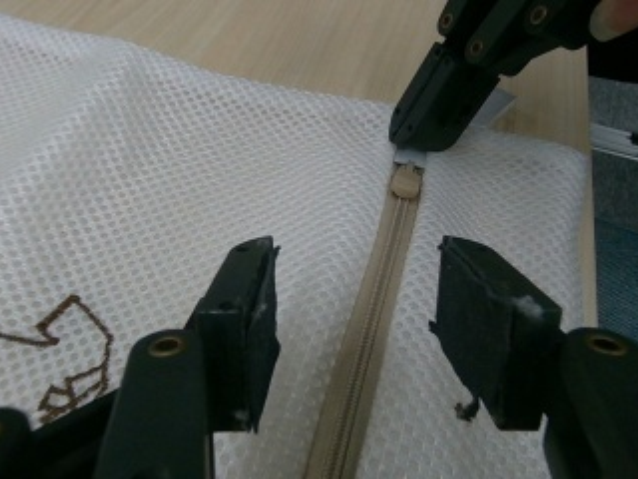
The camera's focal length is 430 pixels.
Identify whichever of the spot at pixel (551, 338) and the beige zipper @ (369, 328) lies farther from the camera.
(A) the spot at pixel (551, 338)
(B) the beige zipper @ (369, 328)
(B)
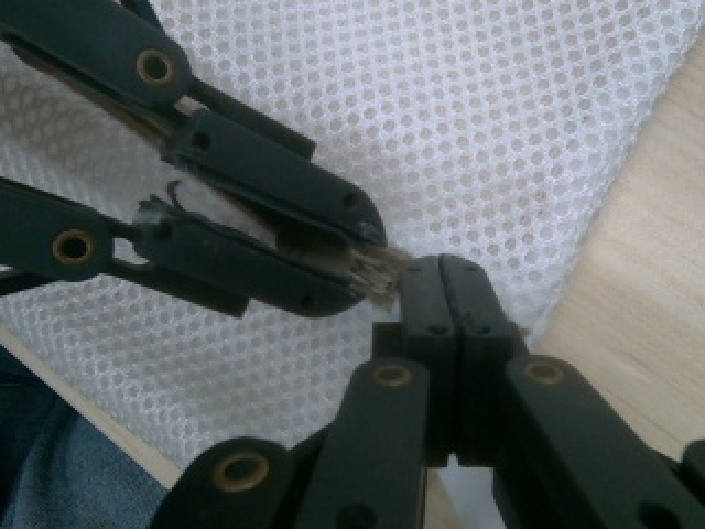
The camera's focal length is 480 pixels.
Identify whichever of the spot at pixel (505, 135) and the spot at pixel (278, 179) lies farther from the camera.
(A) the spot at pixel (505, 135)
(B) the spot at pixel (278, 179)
(A)
